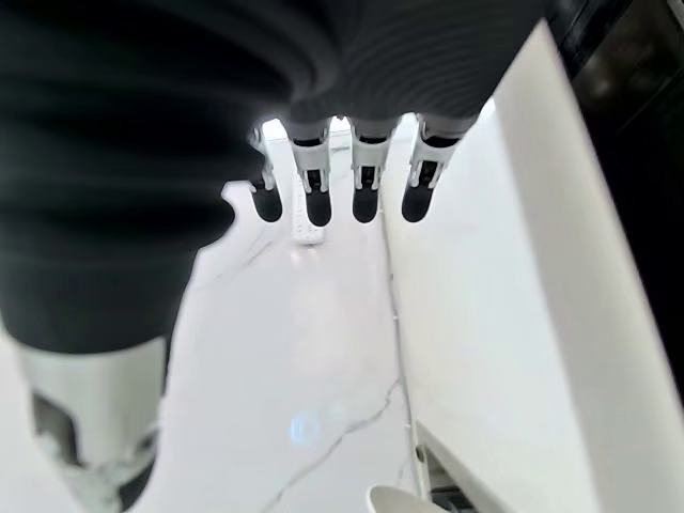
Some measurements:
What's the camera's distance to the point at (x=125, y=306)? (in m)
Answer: 0.062
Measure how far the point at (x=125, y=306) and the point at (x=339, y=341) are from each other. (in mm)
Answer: 637
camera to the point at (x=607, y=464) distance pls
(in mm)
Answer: 163
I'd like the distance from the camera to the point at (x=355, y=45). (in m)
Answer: 0.064
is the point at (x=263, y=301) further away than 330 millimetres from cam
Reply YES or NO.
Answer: YES
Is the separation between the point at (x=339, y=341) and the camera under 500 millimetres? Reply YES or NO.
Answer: NO
